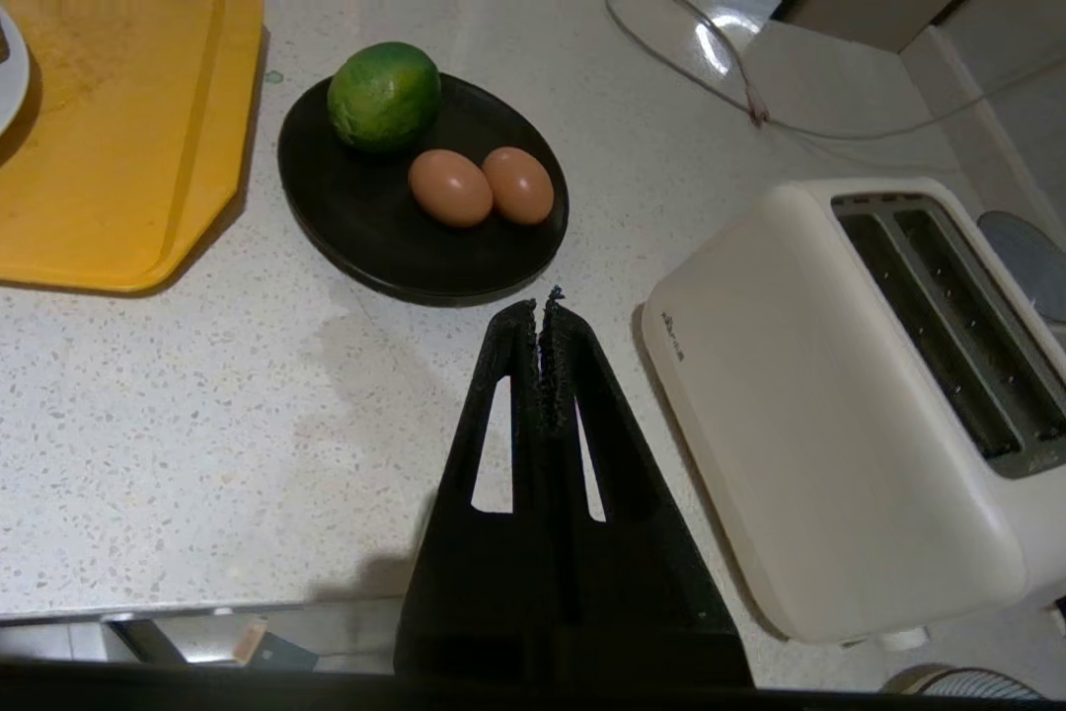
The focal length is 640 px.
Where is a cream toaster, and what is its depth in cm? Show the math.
Position in the image: (877, 395)
Opposite edges: (790, 181), (975, 613)
Apparent size = sqrt((975 - 790)^2 + (613 - 181)^2) = 470 px
Actual size ≈ 20.8 cm
Depth = focal length * actual size / apparent size = 640 * 20.8 / 470 = 28.3 cm
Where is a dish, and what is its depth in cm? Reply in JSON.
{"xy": [374, 217], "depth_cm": 41.6}
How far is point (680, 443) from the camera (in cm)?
42.3
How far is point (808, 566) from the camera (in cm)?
33.1
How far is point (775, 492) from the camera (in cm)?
34.4
